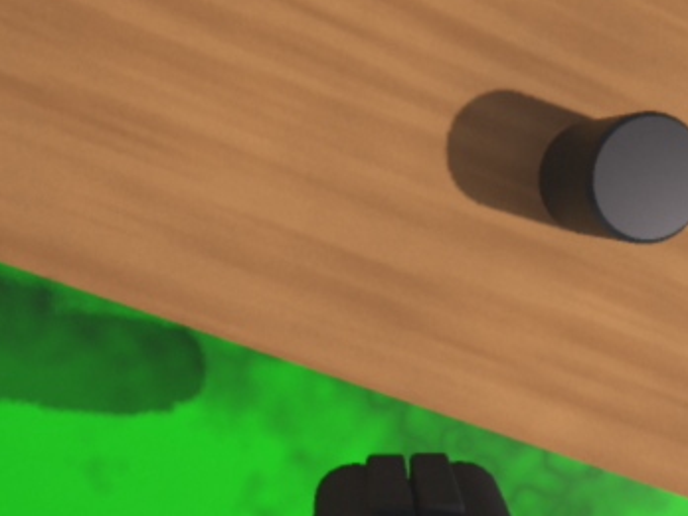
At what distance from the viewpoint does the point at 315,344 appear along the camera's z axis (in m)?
0.155

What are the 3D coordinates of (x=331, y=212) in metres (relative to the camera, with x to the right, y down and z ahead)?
(-0.003, -0.010, 0.152)

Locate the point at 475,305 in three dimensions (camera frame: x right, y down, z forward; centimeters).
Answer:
(3.0, 1.1, 15.9)

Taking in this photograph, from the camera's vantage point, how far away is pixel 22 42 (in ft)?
0.456

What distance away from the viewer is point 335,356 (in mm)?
156

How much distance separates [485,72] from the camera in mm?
153

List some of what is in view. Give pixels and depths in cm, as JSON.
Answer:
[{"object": "cylinder", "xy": [625, 176], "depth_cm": 13.5}]

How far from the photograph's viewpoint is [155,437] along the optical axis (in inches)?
6.02

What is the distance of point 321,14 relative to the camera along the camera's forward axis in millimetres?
147

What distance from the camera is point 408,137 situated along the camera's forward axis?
0.152 metres

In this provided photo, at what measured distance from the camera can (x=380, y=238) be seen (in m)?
0.154
